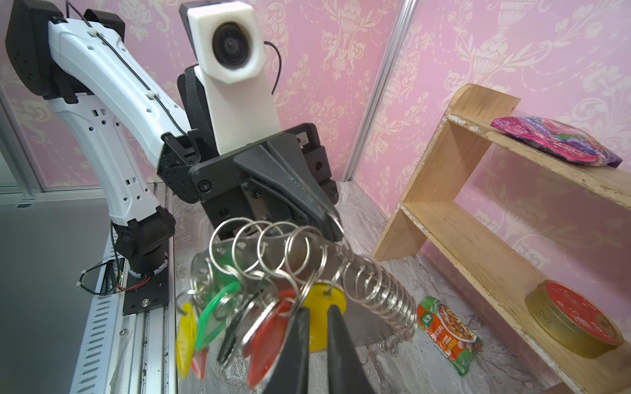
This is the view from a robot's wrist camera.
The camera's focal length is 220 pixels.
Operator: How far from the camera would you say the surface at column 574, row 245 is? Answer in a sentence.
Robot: The surface at column 574, row 245 is at a depth of 473 mm.
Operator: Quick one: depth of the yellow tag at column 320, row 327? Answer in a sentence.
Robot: Relative to the camera, the yellow tag at column 320, row 327 sits at a depth of 94 mm.
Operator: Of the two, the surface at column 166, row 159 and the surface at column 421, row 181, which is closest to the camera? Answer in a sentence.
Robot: In this photo, of the surface at column 166, row 159 and the surface at column 421, row 181, the one closer to the camera is the surface at column 166, row 159.
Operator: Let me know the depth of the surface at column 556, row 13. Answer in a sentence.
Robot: The surface at column 556, row 13 appears at a camera distance of 474 mm.
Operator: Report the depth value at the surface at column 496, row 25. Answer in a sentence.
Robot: From the viewpoint of this photo, the surface at column 496, row 25 is 566 mm away.
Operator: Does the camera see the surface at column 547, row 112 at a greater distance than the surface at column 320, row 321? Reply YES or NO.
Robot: YES
